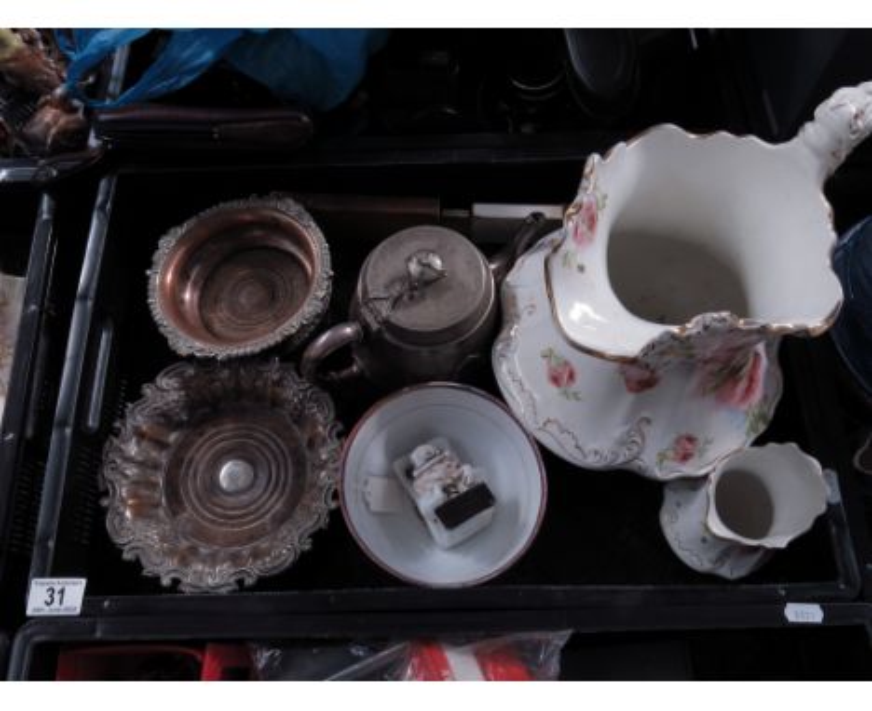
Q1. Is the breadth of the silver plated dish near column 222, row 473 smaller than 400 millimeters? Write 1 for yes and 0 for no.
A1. 1

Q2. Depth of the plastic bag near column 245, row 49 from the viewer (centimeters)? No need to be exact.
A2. About 107 centimeters.

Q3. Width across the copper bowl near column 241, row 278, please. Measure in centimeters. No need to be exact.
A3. About 16 centimeters.

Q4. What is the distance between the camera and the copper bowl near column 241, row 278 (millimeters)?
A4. About 1090 millimeters.

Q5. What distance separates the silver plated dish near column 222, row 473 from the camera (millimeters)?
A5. About 1052 millimeters.

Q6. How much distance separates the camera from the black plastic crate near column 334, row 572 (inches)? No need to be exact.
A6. About 41 inches.

